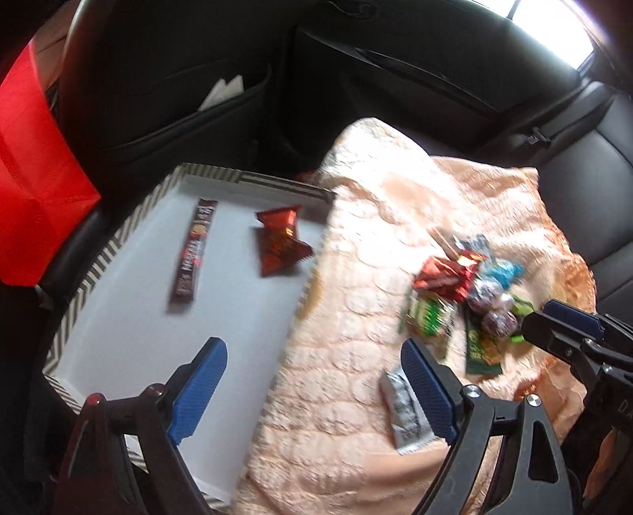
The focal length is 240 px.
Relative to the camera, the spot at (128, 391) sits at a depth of 153 mm.
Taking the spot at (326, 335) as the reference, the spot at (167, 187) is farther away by 62 mm.
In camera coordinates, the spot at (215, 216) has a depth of 273 mm.
